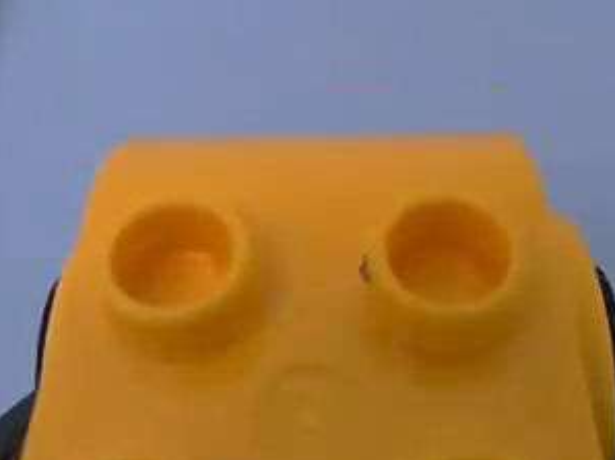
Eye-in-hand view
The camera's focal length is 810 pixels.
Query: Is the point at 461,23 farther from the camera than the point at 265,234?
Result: Yep
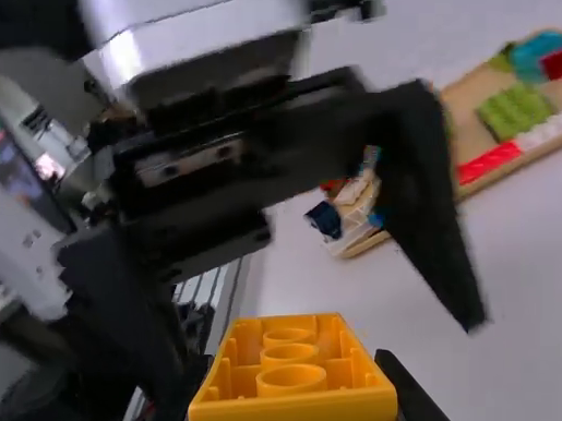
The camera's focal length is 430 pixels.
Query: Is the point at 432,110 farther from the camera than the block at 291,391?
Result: Yep
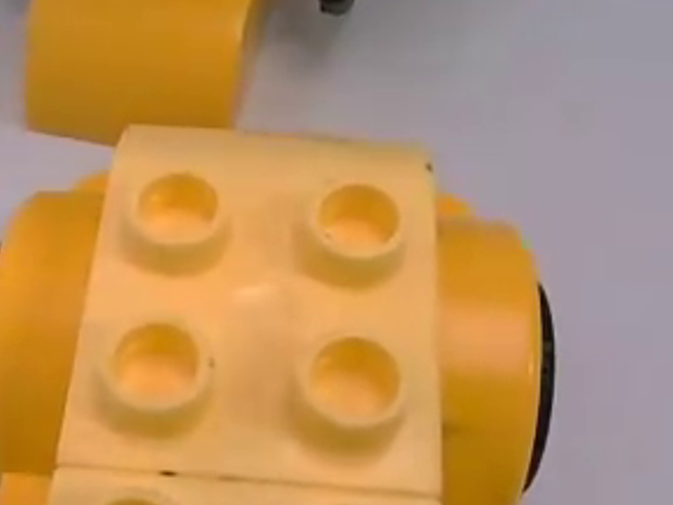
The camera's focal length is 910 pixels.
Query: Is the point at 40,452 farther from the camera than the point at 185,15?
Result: Nope
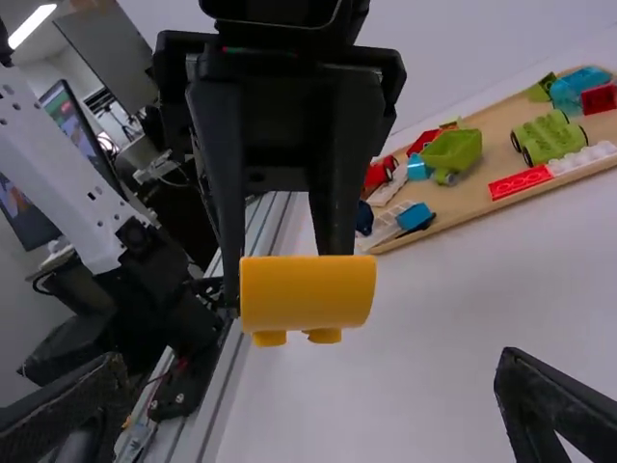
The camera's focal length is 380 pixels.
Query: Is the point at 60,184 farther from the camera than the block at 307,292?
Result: Yep
